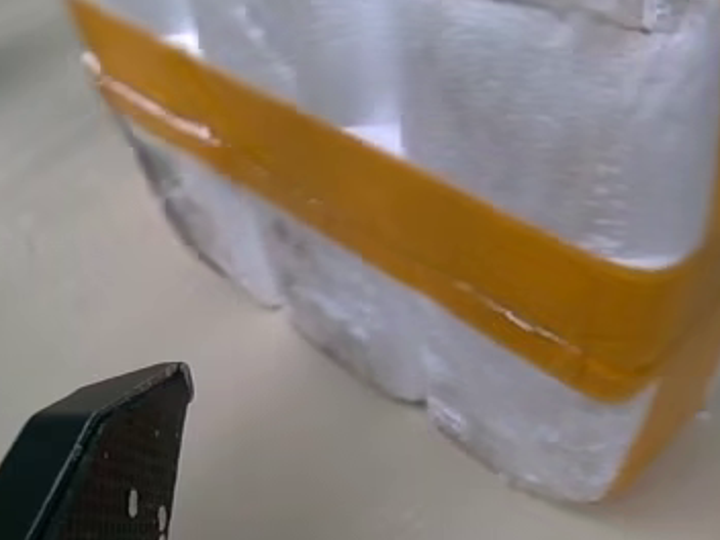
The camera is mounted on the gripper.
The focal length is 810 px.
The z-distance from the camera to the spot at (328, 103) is 9 inches.
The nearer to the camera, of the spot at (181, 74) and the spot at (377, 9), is the spot at (377, 9).
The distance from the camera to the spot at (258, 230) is 12 inches.
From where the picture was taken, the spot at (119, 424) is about 3 inches away.
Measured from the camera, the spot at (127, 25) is 11 inches away.
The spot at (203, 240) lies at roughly 14 inches from the camera.
